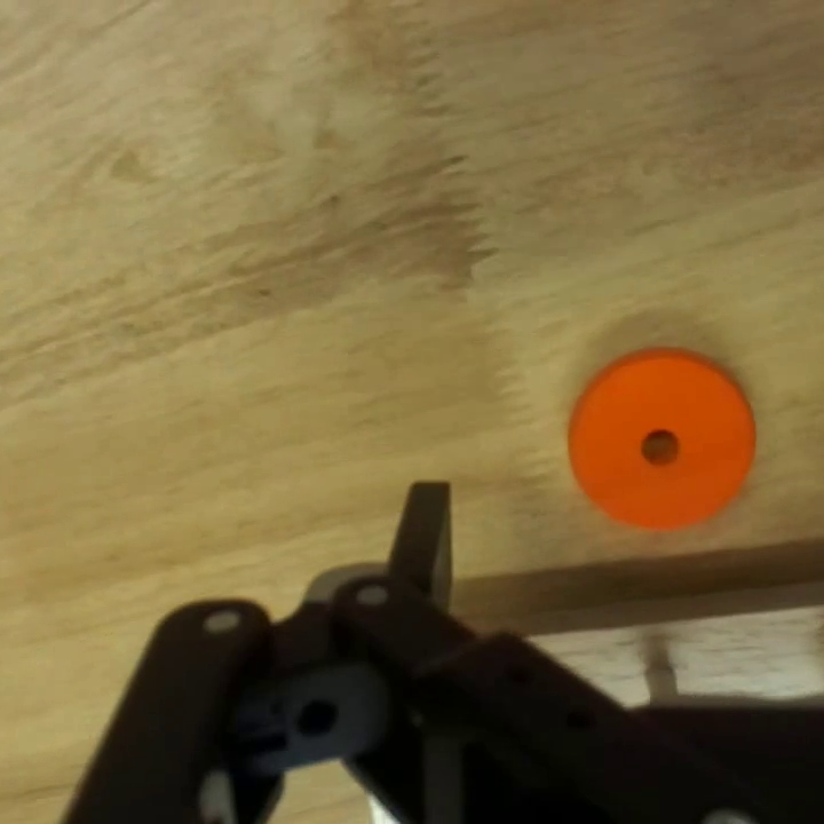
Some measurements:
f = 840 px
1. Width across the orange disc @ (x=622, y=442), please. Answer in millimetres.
~38 mm
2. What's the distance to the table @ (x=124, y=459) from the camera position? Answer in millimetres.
~185 mm
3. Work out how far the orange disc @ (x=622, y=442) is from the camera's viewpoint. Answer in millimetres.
~171 mm
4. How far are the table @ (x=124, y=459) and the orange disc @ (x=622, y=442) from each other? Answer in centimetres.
~10.9 cm
